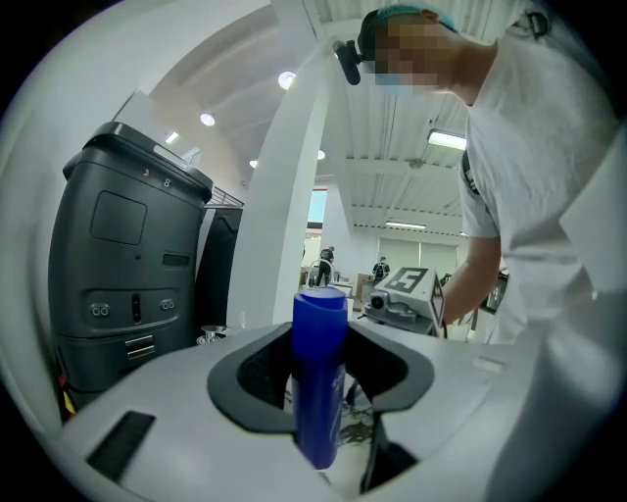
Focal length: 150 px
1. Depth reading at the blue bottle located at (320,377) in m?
0.08
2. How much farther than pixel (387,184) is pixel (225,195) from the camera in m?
2.95
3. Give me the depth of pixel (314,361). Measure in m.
0.09
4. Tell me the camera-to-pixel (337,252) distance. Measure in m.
5.63
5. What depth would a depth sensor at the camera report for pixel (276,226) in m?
0.54
